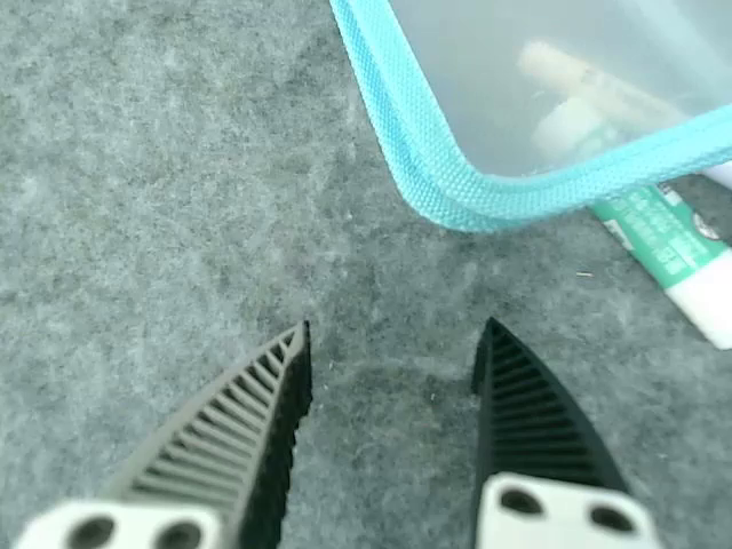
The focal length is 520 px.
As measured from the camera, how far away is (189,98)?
0.161 metres

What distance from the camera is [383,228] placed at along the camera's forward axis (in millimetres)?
149

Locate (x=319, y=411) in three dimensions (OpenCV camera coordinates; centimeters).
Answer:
(-1.2, 3.6, 14.0)

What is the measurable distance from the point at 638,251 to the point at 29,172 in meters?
0.181

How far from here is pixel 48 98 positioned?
16.4cm

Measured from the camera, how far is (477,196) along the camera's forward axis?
0.380 feet

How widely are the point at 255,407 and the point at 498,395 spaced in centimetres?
4.7

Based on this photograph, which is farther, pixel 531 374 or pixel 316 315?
pixel 316 315

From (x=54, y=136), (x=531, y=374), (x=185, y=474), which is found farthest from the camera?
(x=54, y=136)

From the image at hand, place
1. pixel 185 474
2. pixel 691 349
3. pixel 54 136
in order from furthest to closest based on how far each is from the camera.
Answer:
pixel 54 136 > pixel 691 349 > pixel 185 474

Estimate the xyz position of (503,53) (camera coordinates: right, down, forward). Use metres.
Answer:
(0.042, -0.068, 0.157)

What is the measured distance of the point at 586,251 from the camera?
143mm

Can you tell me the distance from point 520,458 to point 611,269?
7.7 cm

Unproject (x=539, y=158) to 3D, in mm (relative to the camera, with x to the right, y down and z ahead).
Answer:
(50, -35, 150)

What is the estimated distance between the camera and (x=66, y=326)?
0.149 metres

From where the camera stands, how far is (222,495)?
7.9 cm

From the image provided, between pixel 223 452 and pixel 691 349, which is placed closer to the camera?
pixel 223 452

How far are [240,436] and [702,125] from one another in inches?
5.16

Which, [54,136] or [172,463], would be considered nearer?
[172,463]

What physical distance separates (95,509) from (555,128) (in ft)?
0.472

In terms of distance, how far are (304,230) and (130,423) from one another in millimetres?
72

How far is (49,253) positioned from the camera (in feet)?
0.503

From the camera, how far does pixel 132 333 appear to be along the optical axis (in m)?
0.148
